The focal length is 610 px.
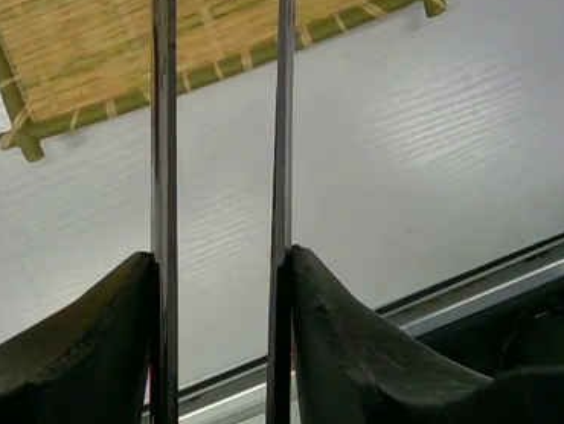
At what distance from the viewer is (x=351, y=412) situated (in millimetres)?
67

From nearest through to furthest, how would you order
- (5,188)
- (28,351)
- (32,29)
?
(28,351)
(32,29)
(5,188)

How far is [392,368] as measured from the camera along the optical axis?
0.08m

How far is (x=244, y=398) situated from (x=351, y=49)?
7.98 inches

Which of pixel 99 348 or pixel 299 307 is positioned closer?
pixel 99 348

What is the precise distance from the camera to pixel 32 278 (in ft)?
1.08

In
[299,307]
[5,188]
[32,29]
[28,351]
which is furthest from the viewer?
[5,188]

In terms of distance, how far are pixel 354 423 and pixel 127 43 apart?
0.26m

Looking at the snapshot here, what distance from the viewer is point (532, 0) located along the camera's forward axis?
28.7cm

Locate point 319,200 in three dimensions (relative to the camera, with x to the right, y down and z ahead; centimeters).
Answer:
(1.9, -0.6, 31.6)

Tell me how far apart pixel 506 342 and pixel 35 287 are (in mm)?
256

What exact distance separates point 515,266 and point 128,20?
0.23 metres

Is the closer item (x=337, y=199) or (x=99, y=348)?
(x=99, y=348)

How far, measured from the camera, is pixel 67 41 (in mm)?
281

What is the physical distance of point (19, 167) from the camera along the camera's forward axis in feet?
1.02

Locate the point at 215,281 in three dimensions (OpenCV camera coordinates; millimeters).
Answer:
(-36, 38, 330)

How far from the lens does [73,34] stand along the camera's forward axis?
281 mm

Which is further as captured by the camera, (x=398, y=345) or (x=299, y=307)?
(x=299, y=307)

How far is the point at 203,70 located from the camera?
0.938 feet

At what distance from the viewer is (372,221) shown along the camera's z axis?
1.049ft

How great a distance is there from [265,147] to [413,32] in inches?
3.57

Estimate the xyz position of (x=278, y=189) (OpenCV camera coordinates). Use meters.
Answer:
(-0.002, -0.011, 0.310)

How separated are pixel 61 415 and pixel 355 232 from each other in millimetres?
259
